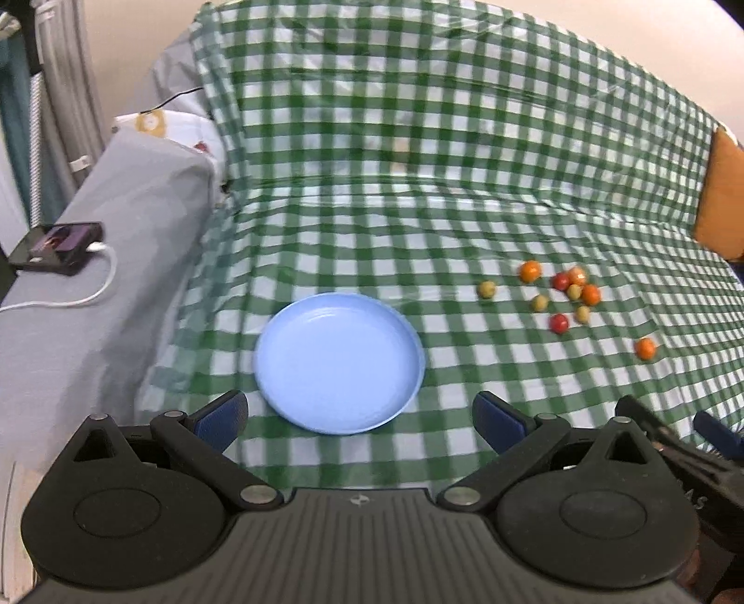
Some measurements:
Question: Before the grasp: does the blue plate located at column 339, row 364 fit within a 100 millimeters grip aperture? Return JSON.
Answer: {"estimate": false}

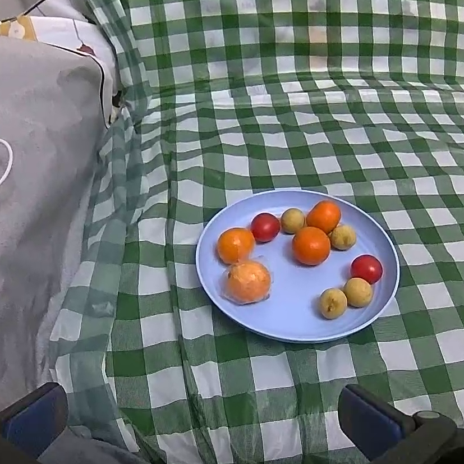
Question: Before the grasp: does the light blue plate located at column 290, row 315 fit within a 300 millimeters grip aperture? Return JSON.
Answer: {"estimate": true}

